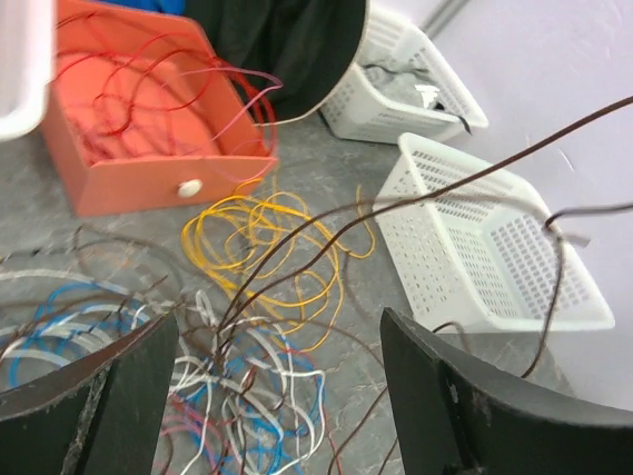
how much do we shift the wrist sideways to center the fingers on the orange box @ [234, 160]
Should be 4.2 cm left.
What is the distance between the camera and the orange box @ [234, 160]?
I'd say 38.9 cm.
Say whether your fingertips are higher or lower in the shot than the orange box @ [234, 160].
In the shot, the fingertips appear lower than the orange box @ [234, 160].
